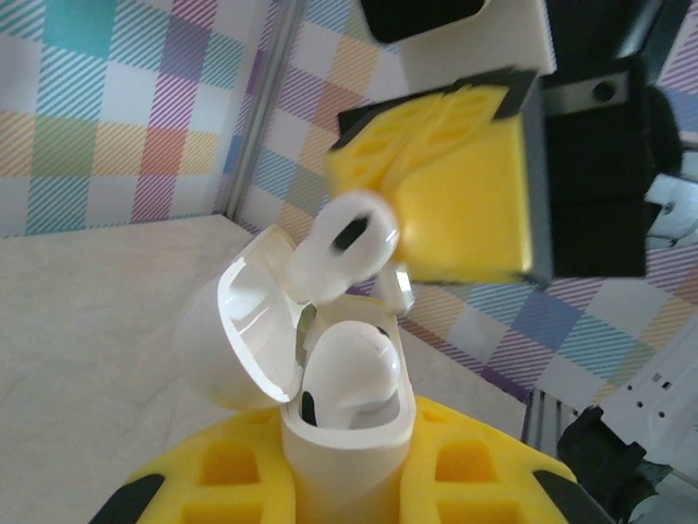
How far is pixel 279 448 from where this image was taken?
0.066 meters

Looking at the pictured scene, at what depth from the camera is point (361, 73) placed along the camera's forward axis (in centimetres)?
81.7

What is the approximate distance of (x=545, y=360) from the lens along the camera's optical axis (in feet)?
2.484

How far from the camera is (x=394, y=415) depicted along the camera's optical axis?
6.4cm

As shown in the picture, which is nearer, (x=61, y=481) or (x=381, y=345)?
(x=381, y=345)

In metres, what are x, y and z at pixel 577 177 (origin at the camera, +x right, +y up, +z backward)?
(0.073, 0.027, -0.132)

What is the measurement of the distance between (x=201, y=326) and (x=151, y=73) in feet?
2.438

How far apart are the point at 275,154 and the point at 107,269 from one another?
45.3 cm

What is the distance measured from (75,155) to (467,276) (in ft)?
2.301

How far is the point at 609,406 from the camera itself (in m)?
0.424

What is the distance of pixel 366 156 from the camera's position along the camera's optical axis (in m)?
0.101

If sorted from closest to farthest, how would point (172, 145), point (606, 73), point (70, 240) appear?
point (606, 73) < point (70, 240) < point (172, 145)

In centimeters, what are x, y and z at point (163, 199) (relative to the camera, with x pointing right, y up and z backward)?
(-34.5, 12.3, -81.9)

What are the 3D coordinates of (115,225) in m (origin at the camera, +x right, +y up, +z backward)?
(-0.399, 0.067, -0.746)

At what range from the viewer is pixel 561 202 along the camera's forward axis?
5.29 inches

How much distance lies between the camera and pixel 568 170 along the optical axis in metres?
0.133

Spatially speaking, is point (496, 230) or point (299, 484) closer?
point (299, 484)

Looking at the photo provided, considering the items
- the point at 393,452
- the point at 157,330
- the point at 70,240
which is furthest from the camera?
the point at 70,240

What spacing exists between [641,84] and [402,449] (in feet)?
0.422

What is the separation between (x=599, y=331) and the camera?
0.712m

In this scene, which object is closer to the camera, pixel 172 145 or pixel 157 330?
pixel 157 330

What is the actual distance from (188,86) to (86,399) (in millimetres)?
555

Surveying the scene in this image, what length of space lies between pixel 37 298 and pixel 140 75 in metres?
0.371
